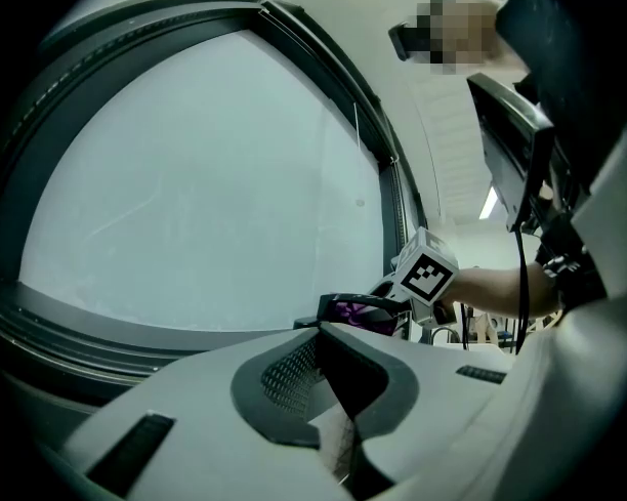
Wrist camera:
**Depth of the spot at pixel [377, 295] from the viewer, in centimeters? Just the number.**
29.5

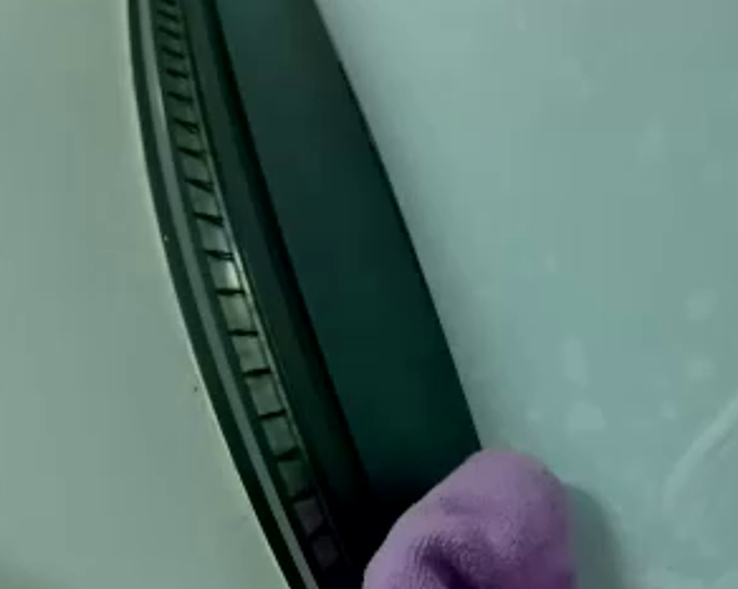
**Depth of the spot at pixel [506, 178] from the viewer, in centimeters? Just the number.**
10.3

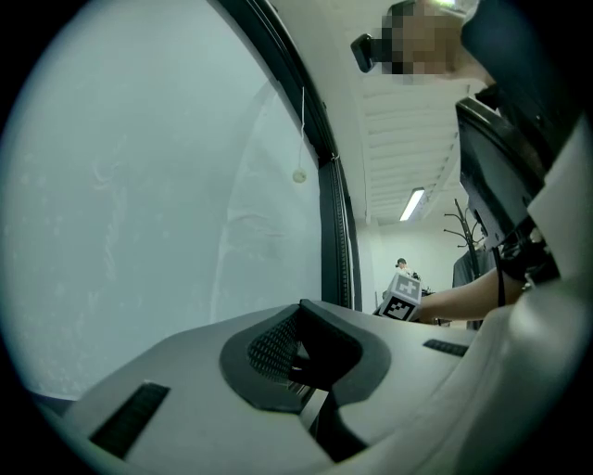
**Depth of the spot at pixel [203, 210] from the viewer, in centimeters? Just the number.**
12.4

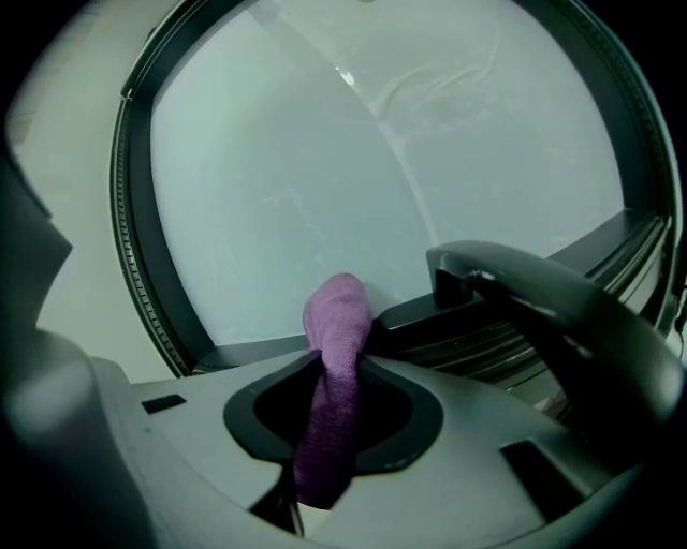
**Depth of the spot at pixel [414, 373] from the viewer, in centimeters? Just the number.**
7.1

